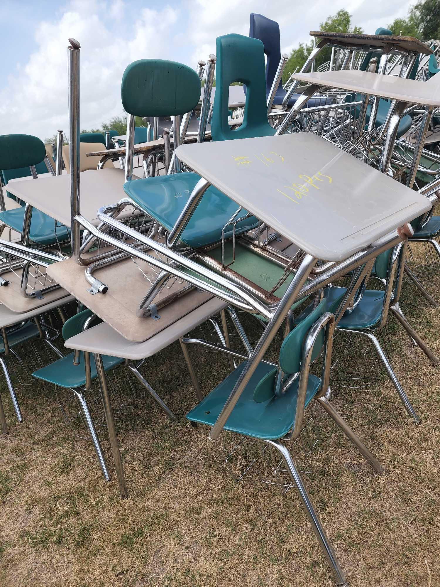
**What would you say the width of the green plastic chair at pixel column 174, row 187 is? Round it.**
0.4 m

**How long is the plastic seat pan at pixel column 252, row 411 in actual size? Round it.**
0.4 m

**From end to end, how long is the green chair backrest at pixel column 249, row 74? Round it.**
0.4 m

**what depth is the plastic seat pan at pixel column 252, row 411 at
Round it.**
1.6 m

